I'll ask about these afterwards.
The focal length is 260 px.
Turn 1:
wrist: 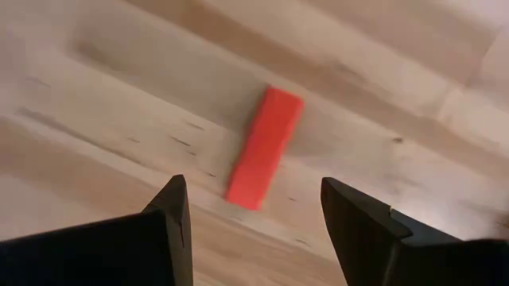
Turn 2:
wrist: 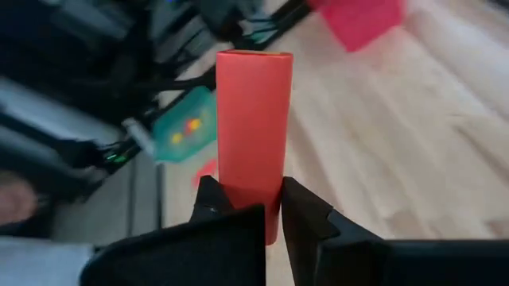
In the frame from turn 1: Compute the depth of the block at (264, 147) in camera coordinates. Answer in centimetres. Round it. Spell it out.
Seventeen centimetres
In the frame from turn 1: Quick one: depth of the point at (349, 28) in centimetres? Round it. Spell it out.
Sixteen centimetres
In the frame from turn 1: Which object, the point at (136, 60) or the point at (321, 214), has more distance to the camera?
The point at (321, 214)
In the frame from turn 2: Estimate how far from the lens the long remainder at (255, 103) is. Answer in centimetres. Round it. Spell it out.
Nine centimetres
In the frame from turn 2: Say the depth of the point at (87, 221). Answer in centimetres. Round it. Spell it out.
Two hundred eighty-two centimetres
